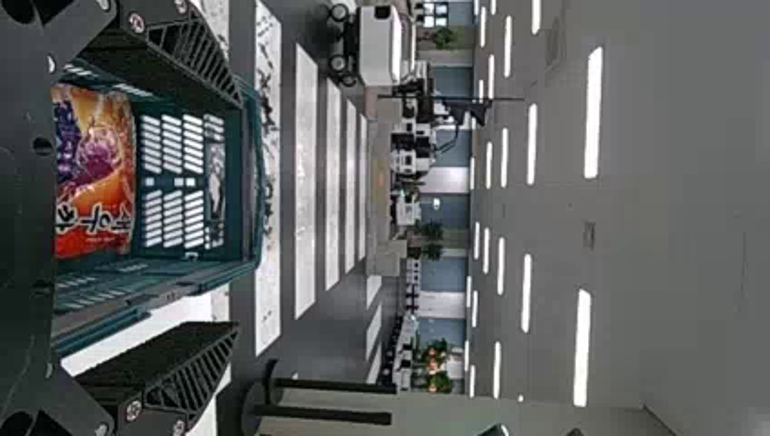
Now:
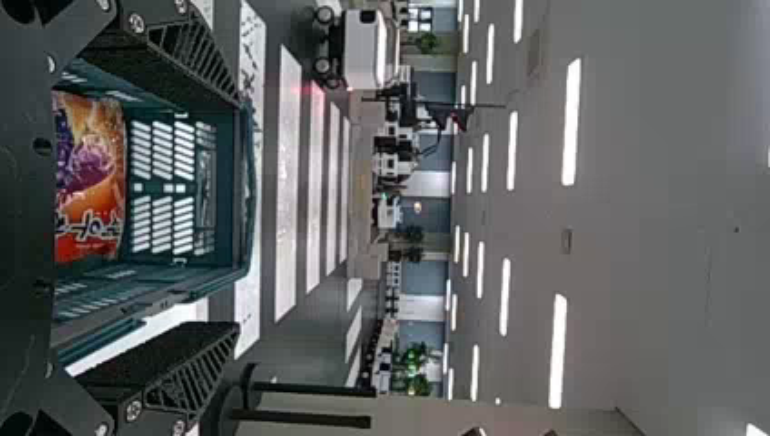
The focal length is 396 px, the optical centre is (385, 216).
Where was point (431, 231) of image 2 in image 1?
[450, 227]
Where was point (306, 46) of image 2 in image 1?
[321, 44]
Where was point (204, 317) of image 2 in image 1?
[224, 311]
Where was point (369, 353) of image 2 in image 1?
[390, 350]
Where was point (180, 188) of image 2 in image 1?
[190, 182]
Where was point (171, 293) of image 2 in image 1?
[179, 285]
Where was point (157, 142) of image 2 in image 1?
[166, 136]
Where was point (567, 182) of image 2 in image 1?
[589, 175]
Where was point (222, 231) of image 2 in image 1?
[231, 225]
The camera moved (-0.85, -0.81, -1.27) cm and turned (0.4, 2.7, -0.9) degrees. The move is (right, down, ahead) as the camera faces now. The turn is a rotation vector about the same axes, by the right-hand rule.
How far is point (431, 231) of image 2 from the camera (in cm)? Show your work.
In image 1: (450, 227)
Lens distortion: small
Without the rotation = (450, 227) rotated by (-0.4, -2.7, 0.9) degrees = (431, 231)
Parallax in x = 431 - 431 = 0 px, too small to triangulate
Depth by eye: about 1438.3 cm
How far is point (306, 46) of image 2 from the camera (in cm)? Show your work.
In image 1: (321, 44)
Lens distortion: small
Without the rotation = (321, 44) rotated by (-0.4, -2.7, 0.9) degrees = (305, 45)
Parallax in x = 305 - 306 = -1 px, too small to triangulate
Depth by eye: about 379.5 cm
